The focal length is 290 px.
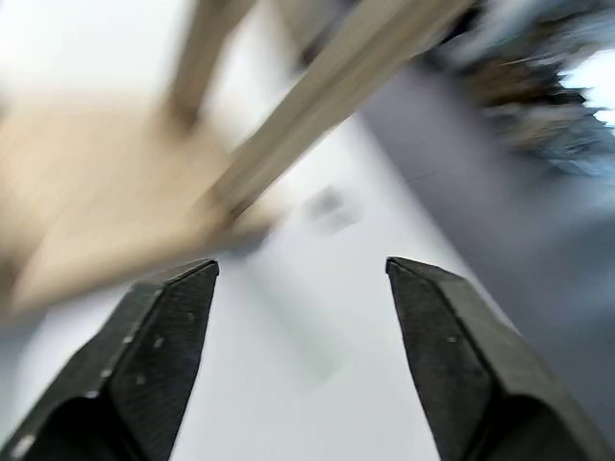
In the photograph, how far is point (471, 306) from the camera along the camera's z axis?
2.55 inches

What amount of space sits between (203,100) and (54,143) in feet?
0.362

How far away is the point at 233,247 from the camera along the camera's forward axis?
0.797 feet

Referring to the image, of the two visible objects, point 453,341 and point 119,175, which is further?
point 119,175

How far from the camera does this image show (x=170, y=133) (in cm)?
23.1

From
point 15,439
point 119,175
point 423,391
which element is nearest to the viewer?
point 15,439

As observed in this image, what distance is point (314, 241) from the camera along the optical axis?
29.2 cm

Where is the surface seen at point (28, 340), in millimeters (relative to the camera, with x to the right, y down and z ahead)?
(-148, 49, 155)

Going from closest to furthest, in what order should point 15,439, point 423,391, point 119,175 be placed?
1. point 15,439
2. point 423,391
3. point 119,175

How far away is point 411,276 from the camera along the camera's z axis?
83 millimetres

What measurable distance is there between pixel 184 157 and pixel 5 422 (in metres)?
0.188

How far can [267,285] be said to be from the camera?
0.241m

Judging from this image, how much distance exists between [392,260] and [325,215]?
22.2 centimetres

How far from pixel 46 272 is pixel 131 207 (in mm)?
58

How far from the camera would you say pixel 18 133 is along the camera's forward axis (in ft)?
0.572

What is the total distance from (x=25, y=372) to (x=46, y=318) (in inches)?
1.14

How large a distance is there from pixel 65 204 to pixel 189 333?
15.2 centimetres

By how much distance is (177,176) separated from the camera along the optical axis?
0.216 m

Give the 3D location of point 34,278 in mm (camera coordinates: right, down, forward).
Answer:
(-139, 15, 149)

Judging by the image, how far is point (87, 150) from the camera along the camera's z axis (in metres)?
0.191

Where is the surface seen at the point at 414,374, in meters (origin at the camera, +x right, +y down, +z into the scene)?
(0.030, 0.035, 0.081)

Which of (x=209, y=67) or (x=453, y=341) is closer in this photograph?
(x=453, y=341)
